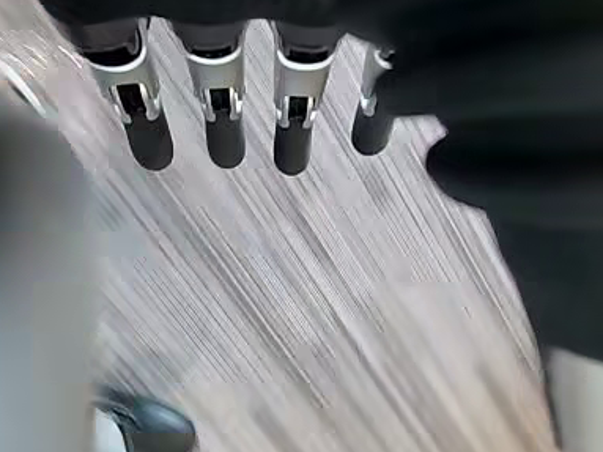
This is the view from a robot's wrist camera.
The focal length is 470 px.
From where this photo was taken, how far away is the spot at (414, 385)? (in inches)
~29.3 in
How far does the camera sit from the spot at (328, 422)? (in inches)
~27.4 in
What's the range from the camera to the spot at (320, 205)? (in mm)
~623 mm
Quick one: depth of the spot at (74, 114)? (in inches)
~19.2 in
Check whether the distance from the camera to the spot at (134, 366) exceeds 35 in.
no
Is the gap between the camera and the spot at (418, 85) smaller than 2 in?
no
